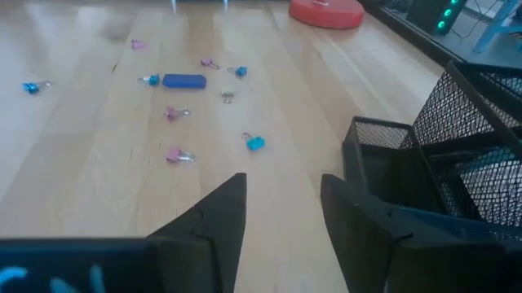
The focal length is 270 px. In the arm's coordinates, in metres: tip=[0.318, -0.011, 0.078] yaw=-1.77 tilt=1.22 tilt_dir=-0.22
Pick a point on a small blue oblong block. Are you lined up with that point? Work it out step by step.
Small blue oblong block: pixel (184, 80)
Where the gripper would land if it went straight down: (267, 280)
Gap right in the picture ~ -0.098 m
Gap up in the picture ~ 0.221 m
Picture right, in the arm's axes = (cos(yaw), sin(yaw)) = (cos(-1.77), sin(-1.77)) = (-0.198, -0.980)
Picture up, in the arm's axes = (-sin(yaw), cos(yaw)) = (0.980, -0.198)
Move = gap right * picture right + gap up * picture up = -0.098 * (-0.198, -0.980) + 0.221 * (0.980, -0.198) = (0.236, 0.052) m
New position = tip + move = (0.318, -0.011) + (0.236, 0.052) = (0.554, 0.041) m
Distance to move = sqrt(0.236**2 + 0.052**2) = 0.242 m
Lined up (within 0.02 m)? 0.242 >= 0.02, so no
